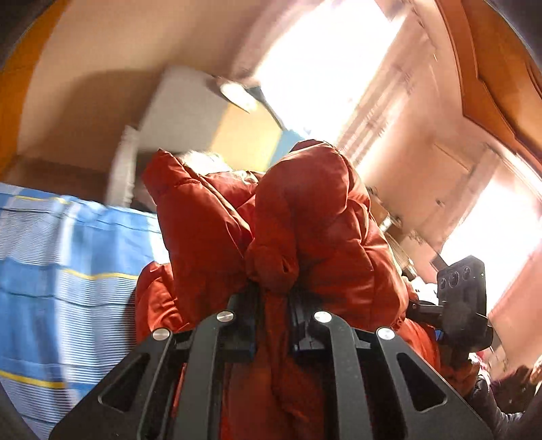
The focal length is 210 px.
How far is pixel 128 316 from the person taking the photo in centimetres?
19.8

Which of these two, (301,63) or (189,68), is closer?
(189,68)

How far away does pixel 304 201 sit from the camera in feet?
0.34

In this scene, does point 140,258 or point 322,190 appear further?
point 140,258

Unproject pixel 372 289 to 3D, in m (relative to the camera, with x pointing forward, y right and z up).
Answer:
(0.100, 0.055, -0.034)

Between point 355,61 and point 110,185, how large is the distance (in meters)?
1.75

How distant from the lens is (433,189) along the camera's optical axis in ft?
7.51

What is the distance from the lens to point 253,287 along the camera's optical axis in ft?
0.34

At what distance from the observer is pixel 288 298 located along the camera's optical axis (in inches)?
3.92

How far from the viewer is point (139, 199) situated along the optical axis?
0.58 m

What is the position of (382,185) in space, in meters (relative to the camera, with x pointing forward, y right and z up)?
(2.484, 1.504, 0.544)

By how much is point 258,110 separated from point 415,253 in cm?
266.0

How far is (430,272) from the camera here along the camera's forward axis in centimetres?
209.5

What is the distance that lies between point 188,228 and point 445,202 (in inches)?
127.98

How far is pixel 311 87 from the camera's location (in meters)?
1.25

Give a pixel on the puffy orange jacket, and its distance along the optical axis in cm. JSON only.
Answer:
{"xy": [305, 217], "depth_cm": 10.6}

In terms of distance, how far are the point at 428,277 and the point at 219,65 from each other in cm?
307.3

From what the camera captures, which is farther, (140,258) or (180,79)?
(180,79)
